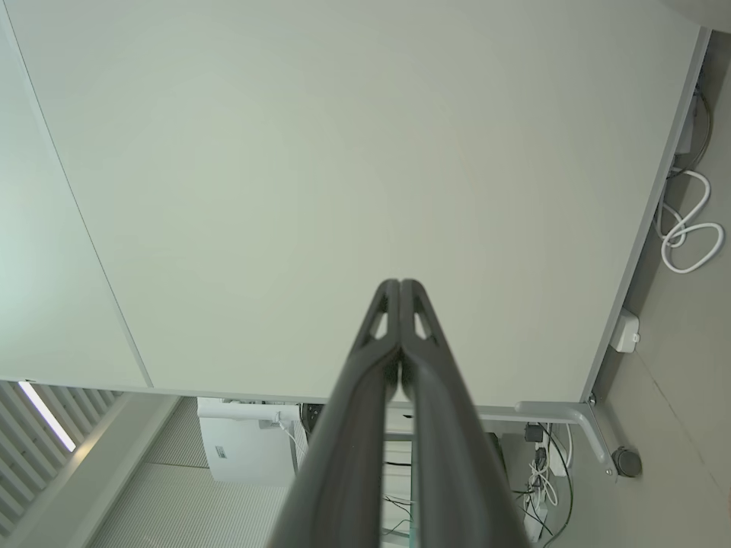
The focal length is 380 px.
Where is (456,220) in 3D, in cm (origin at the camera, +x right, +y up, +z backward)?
(17.7, 10.5, -70.9)

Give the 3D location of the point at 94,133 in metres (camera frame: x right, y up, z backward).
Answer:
(-0.494, 0.256, -0.708)

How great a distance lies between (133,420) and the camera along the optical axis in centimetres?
268.9

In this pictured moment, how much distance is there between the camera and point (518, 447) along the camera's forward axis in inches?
71.67

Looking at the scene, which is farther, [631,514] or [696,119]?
[631,514]

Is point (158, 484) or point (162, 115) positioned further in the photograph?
point (158, 484)

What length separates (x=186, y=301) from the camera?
2.901 feet

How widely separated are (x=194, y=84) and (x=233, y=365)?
2.124 ft

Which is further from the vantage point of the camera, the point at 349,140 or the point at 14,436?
the point at 14,436

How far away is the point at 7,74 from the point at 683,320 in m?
1.303

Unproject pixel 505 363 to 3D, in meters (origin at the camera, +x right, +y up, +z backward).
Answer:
(0.342, -0.218, -0.878)

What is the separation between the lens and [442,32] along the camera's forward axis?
557 millimetres

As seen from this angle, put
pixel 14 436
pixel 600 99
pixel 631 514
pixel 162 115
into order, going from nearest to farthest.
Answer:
pixel 600 99
pixel 162 115
pixel 631 514
pixel 14 436

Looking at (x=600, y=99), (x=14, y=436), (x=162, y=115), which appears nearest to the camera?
(x=600, y=99)

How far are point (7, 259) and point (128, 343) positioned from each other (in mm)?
313

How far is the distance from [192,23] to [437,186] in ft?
1.566

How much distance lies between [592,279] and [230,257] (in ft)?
2.504

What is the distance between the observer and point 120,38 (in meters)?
0.623

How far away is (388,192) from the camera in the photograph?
699 millimetres

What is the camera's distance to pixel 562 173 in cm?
63.5

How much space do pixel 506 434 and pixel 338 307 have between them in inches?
67.15

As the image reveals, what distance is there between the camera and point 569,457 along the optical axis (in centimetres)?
114.0

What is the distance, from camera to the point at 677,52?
0.517 meters
